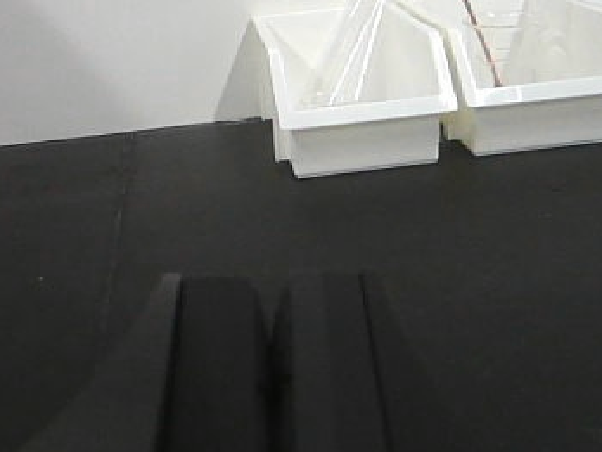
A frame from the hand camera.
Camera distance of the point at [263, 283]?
0.581 m from the camera.
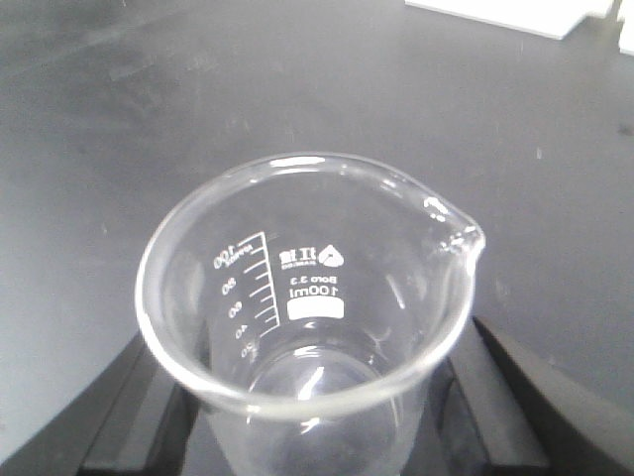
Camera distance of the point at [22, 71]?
0.359 m from the camera.
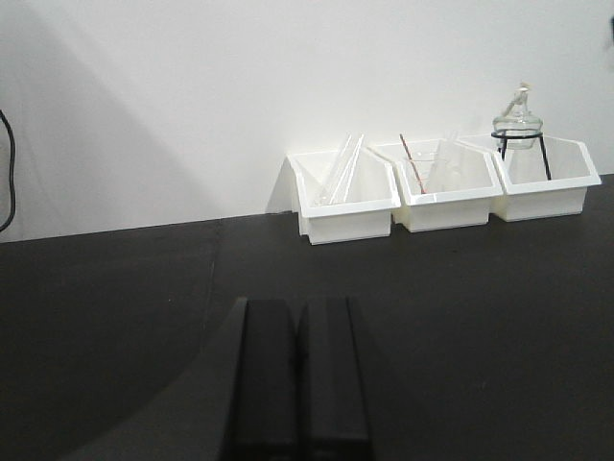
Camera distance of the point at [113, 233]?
0.892 m from the camera.
